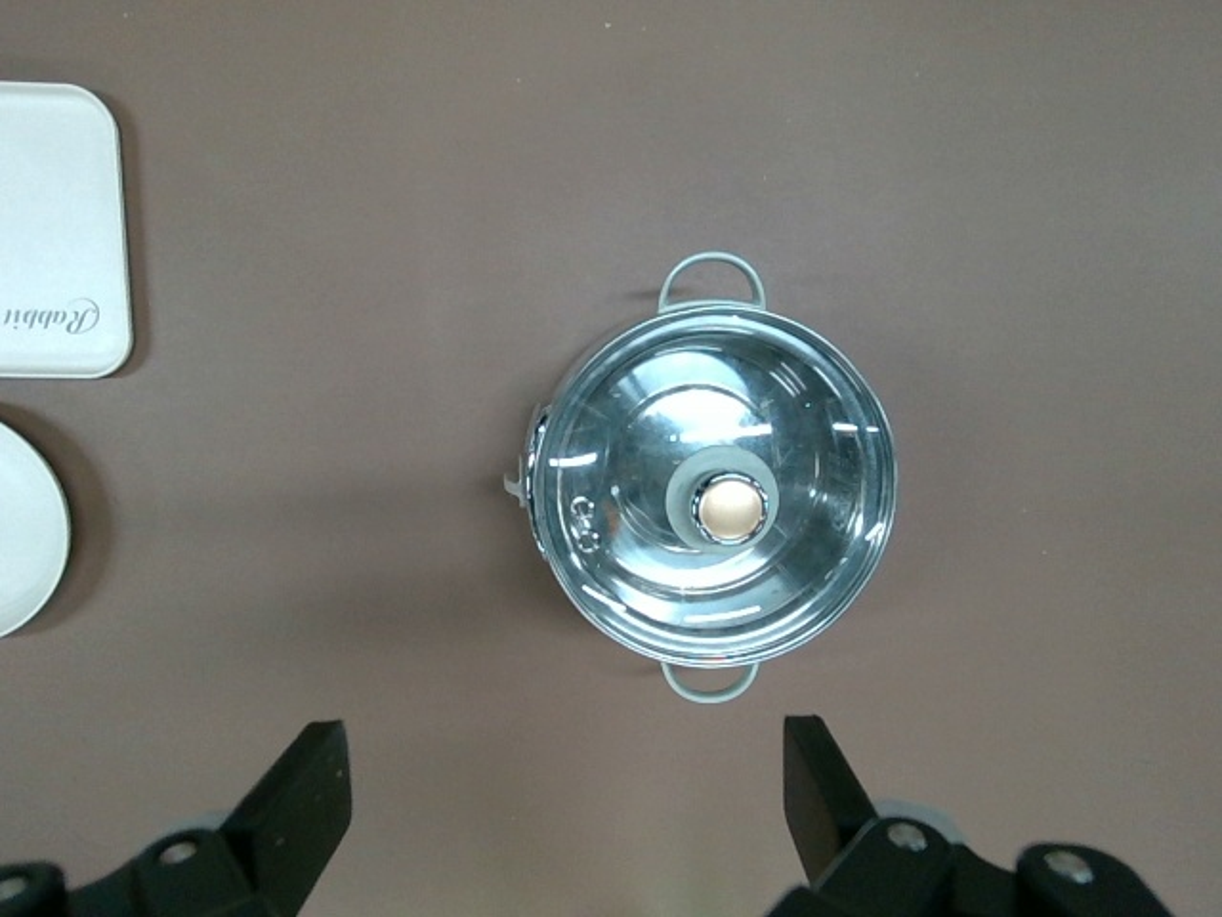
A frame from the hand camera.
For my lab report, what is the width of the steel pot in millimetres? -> 241
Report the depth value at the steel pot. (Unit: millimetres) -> 440
